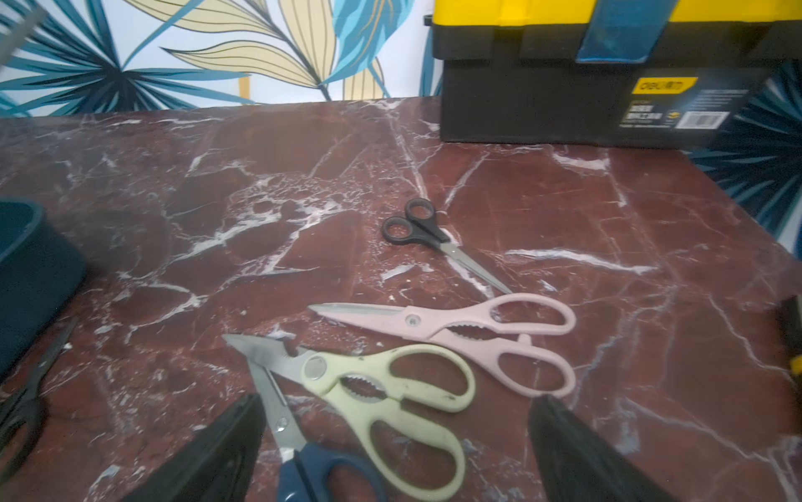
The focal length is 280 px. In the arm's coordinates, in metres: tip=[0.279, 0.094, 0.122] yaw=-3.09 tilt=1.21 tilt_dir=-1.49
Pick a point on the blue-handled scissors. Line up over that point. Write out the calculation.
Blue-handled scissors: at (307, 461)
Spot straight below the gripper: (405, 464)
Offset right in the image ~ -0.060 m
Offset up in the image ~ -0.001 m
Image right, in the arm's axes = (cos(yaw), sin(yaw)) = (cos(-3.09), sin(-3.09)) = (-0.999, -0.052)
Image up, in the arm's axes = (-sin(yaw), cos(yaw)) = (0.052, -0.999)
Move = offset right * image right + offset up * image up = -0.060 * (-0.999, -0.052) + (-0.001) * (0.052, -0.999) = (0.060, 0.004) m
Target = tip + move = (0.279, 0.094) + (0.060, 0.004) = (0.339, 0.098) m
Distance to move = sqrt(0.060**2 + 0.004**2) = 0.060 m
Lined up before the move (within 0.02 m)? 0.060 >= 0.02, so no
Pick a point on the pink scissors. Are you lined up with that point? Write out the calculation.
Pink scissors: at (413, 323)
Spot straight below the gripper: (405, 464)
Offset right in the image ~ 0.008 m
Offset up in the image ~ 0.084 m
Image right, in the arm's axes = (cos(yaw), sin(yaw)) = (cos(-3.09), sin(-3.09)) = (-0.999, -0.052)
Image up, in the arm's axes = (-sin(yaw), cos(yaw)) = (0.052, -0.999)
Move = offset right * image right + offset up * image up = 0.008 * (-0.999, -0.052) + 0.084 * (0.052, -0.999) = (-0.004, -0.084) m
Target = tip + move = (0.279, 0.094) + (-0.004, -0.084) = (0.275, 0.010) m
Distance to move = sqrt((-0.004)**2 + (-0.084)**2) = 0.084 m
Lined up (within 0.02 m)? 0.084 >= 0.02, so no
